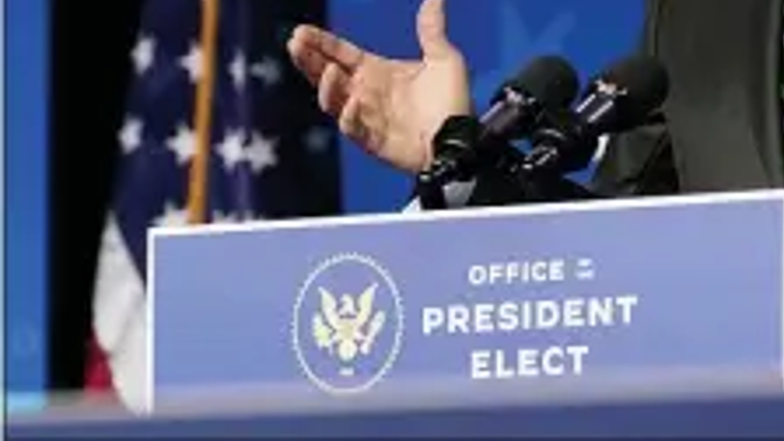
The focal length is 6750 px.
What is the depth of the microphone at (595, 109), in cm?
532.0
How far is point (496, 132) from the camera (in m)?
5.176
